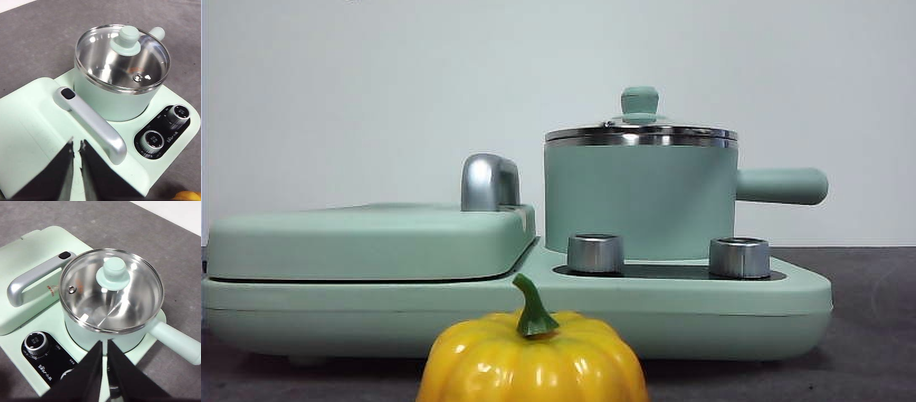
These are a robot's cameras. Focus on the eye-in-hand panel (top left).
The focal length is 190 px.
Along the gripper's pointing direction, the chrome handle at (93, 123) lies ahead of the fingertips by 12 centimeters.
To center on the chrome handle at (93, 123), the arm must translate right.
